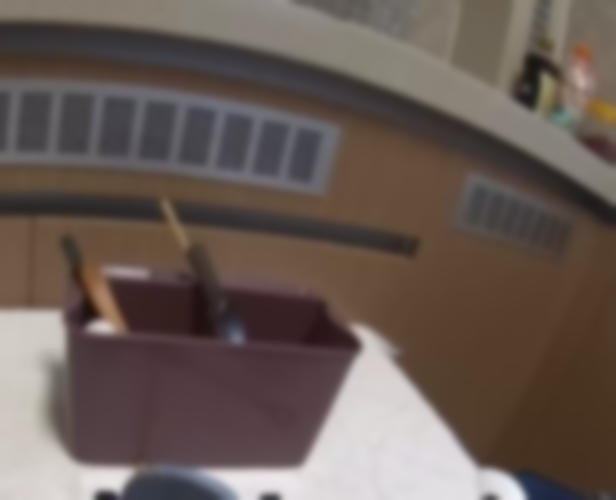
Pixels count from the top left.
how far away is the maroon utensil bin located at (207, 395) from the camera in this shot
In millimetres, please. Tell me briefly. Around 281 millimetres.
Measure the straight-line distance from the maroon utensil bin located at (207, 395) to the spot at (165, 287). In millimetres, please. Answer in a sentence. That's roughly 85 millimetres.
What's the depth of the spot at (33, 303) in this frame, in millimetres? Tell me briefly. Maybe 435 millimetres.
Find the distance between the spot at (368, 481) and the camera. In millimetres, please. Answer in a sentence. The spot at (368, 481) sits about 347 millimetres away.
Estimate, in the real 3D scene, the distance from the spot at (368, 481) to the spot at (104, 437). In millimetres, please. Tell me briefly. Looks like 203 millimetres.
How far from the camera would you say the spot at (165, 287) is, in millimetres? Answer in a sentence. That's 325 millimetres.
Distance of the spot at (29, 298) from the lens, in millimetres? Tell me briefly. Depth: 432 millimetres.
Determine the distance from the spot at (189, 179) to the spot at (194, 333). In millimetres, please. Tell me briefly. About 183 millimetres.
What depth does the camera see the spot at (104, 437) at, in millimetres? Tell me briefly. About 267 millimetres from the camera.
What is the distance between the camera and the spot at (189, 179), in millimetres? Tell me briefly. Depth: 465 millimetres.
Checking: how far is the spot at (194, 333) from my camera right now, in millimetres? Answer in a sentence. It's roughly 339 millimetres from the lens.
